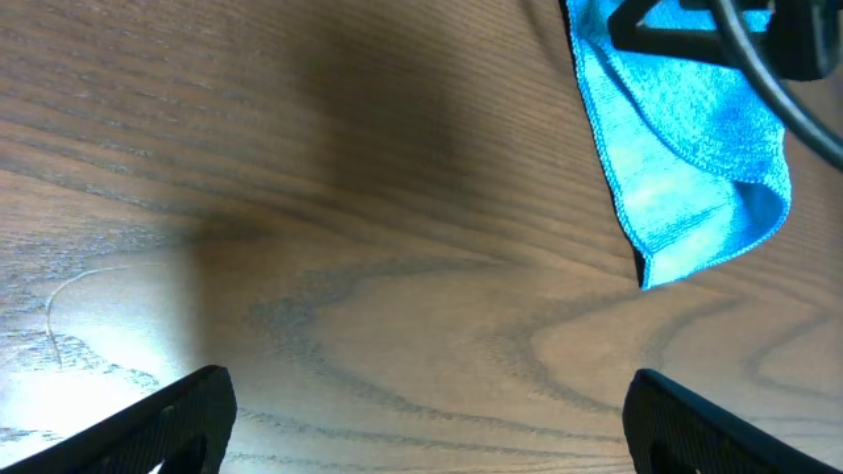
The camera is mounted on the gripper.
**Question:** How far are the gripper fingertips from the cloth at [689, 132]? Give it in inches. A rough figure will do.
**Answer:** The straight-line distance between the gripper tips and the cloth is 10 in.

